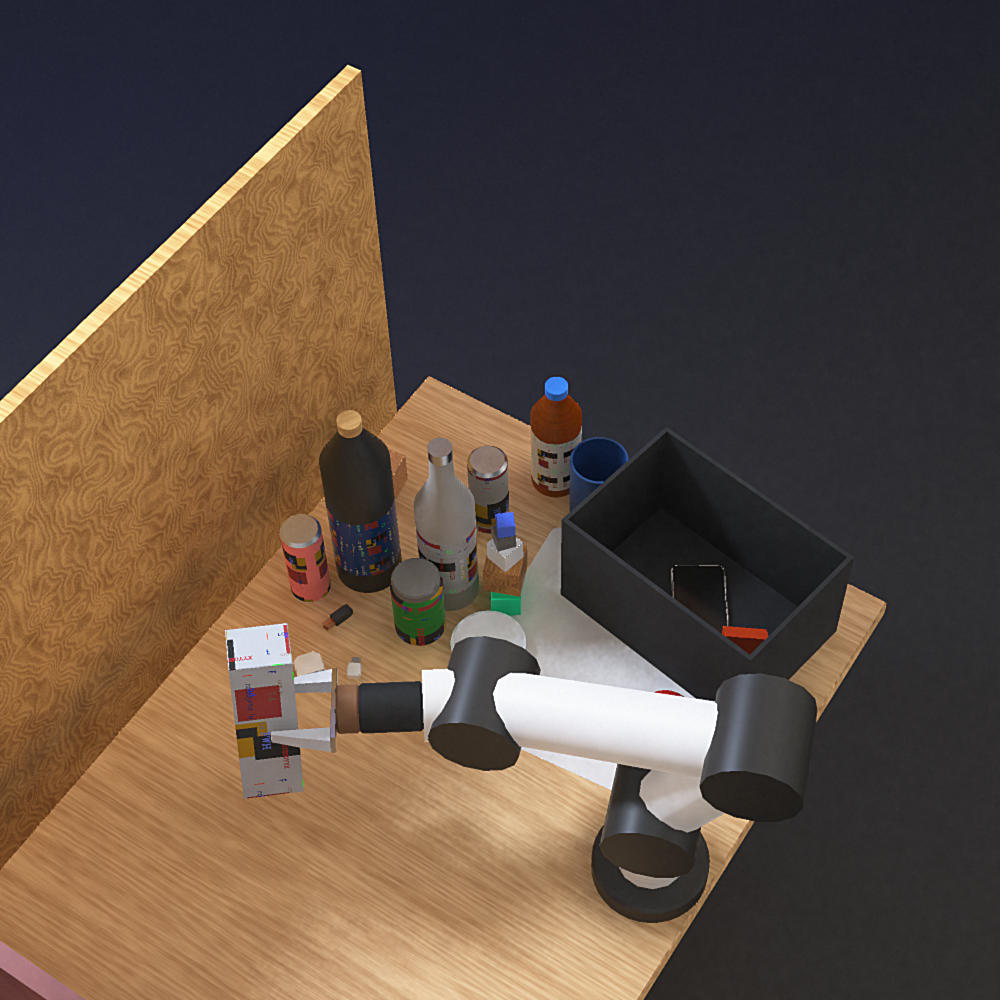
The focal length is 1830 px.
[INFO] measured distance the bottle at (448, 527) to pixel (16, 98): 2.3 metres
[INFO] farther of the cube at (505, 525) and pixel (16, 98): pixel (16, 98)
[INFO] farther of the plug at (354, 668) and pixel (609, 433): pixel (609, 433)
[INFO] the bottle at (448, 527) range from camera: 2.2 metres
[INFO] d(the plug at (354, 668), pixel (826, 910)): 1.0 metres
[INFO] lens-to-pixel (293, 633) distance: 2.4 metres
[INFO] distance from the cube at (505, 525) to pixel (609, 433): 1.2 metres
